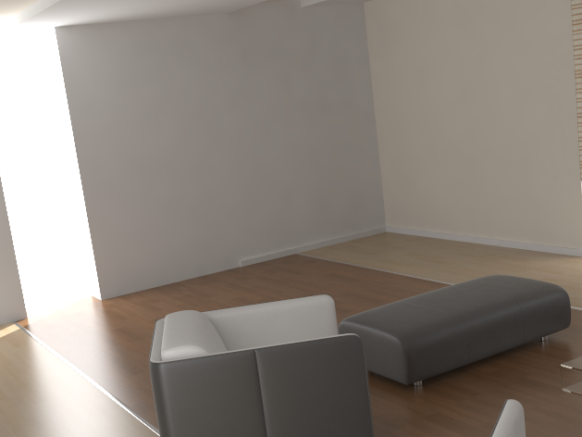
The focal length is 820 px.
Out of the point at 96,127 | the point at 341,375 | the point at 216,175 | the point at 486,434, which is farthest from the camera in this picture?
the point at 216,175

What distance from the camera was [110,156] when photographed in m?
7.60

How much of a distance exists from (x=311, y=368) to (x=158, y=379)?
64 centimetres

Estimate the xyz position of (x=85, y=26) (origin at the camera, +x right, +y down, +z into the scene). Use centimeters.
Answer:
(-185, -173, 741)

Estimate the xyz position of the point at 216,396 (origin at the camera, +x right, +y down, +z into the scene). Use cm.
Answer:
(-32, 75, 342)

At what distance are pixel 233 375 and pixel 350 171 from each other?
581cm

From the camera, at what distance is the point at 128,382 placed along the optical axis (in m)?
5.20

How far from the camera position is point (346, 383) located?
11.4 feet

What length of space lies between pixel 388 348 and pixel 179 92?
13.9ft

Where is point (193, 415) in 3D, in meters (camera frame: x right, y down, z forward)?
(-0.41, 0.83, 3.42)

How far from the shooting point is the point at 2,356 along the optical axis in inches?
242

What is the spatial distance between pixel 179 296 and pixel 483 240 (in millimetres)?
2983

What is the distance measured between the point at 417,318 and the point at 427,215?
164 inches

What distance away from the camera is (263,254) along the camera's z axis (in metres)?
8.53

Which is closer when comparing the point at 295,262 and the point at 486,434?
the point at 486,434

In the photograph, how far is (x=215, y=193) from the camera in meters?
8.20

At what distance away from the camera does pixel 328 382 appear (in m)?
3.47

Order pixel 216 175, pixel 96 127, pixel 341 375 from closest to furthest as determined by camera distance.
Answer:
1. pixel 341 375
2. pixel 96 127
3. pixel 216 175

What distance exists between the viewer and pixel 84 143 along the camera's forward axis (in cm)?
747

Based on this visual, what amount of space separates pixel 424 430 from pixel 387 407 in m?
0.36

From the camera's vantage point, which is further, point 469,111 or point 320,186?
point 320,186

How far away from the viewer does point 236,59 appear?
8.22 metres

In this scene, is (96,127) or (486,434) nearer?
(486,434)
